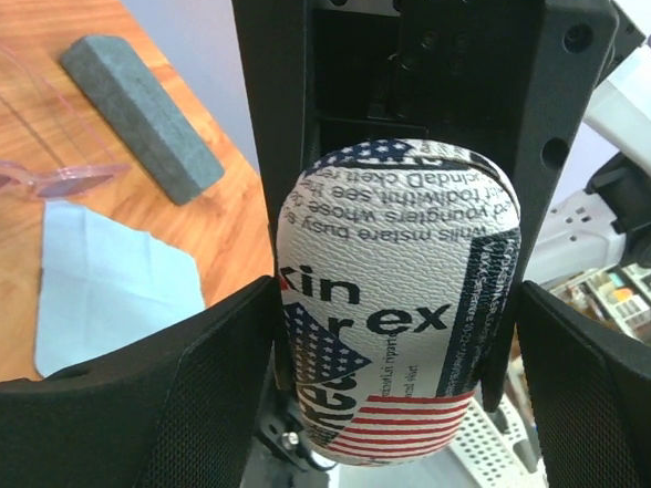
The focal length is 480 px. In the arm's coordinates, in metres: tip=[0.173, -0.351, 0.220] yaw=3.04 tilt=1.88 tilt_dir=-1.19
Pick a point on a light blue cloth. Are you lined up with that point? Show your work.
Light blue cloth: at (122, 283)
Where the gripper would land if it went straight down: left of the picture
Offset right in the picture ~ -0.042 m (measured parallel to the ground, though from here the point appears right of the landing spot)
Offset up in the picture ~ 0.176 m
Picture right, in the arm's axes = (cos(yaw), sin(yaw)) = (cos(3.04), sin(3.04)) = (-0.995, 0.101)
Picture up, in the arm's axes = (-sin(yaw), cos(yaw)) = (-0.101, -0.995)
Move = offset right * picture right + offset up * picture up = -0.042 * (-0.995, 0.101) + 0.176 * (-0.101, -0.995) = (0.024, -0.179) m
Goal = tip + move = (0.173, -0.351) + (0.024, -0.179) = (0.197, -0.530) m
Distance to move = sqrt(0.024**2 + (-0.179)**2) = 0.181 m
Lined up (within 0.02 m)? 0.181 >= 0.02, so no
